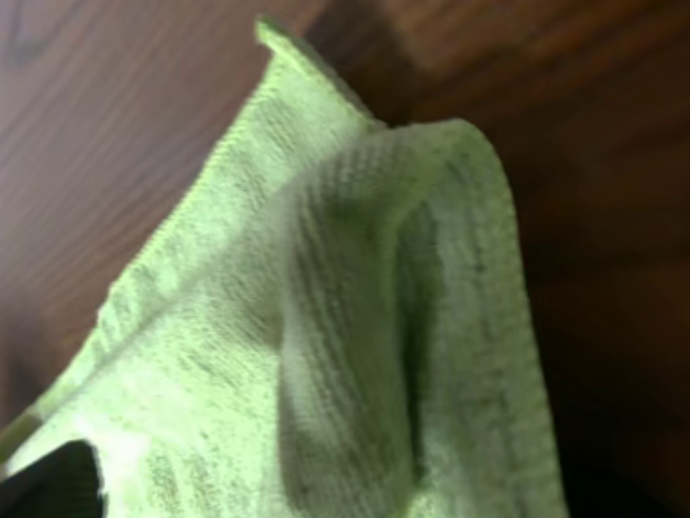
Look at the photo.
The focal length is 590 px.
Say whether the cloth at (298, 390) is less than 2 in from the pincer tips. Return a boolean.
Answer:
True
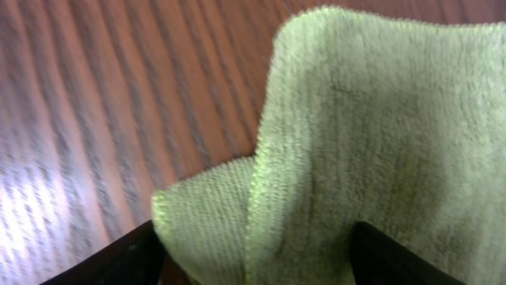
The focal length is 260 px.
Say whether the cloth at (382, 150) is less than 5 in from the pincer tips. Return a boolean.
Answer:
True
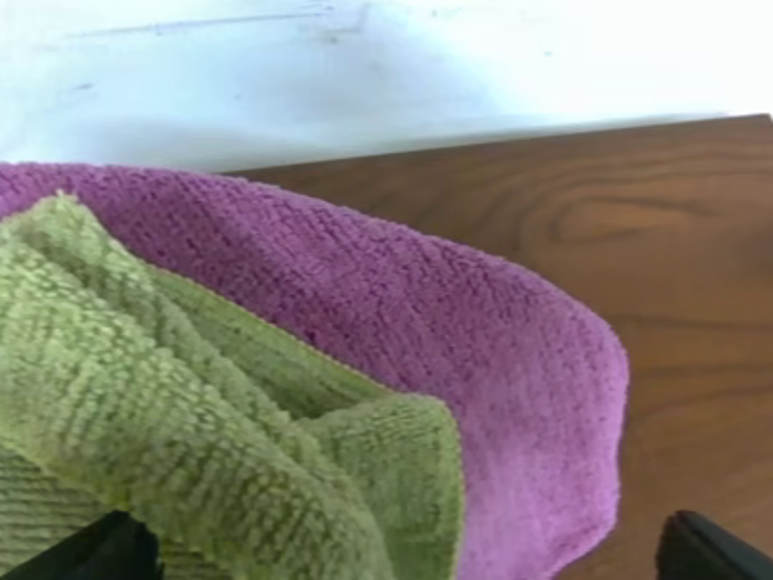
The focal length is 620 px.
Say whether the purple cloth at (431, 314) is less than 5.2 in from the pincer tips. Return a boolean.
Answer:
True
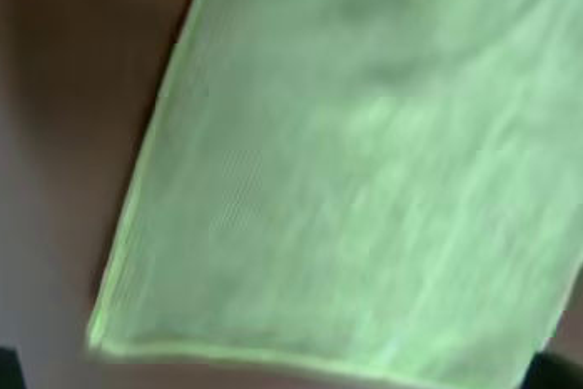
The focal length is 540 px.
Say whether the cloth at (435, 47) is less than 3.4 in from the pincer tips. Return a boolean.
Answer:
False
